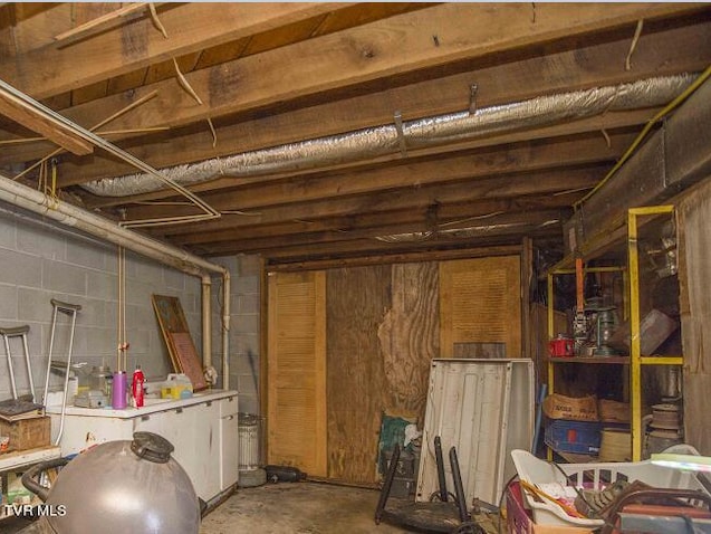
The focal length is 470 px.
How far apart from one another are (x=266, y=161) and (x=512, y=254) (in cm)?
241

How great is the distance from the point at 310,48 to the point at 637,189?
1500 millimetres

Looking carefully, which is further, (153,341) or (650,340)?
(153,341)

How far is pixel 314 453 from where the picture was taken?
4269mm

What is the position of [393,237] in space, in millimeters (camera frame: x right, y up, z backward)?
(300, 234, -3741)

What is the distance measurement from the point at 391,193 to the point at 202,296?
92.0 inches

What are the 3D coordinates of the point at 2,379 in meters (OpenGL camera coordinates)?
(-1.92, -0.61, -2.57)

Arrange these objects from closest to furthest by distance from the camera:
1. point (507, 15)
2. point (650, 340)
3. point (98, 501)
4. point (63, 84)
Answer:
point (98, 501) < point (507, 15) < point (63, 84) < point (650, 340)

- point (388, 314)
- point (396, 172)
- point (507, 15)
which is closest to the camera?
point (507, 15)

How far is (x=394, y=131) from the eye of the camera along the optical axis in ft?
6.33

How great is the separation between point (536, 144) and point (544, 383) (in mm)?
2012

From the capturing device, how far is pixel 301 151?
6.92 ft

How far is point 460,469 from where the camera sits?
3487 mm

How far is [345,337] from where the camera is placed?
4269mm

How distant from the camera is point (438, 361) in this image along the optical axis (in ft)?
12.5

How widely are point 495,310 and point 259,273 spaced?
217cm

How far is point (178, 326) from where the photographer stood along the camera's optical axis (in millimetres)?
4127

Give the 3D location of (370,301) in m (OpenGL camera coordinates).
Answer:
(0.13, -0.30, -4.23)

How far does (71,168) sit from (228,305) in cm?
211

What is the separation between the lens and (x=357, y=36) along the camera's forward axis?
152 centimetres

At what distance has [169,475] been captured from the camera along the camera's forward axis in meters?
0.91

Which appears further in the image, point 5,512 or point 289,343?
point 289,343

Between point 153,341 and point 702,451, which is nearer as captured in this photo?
point 702,451
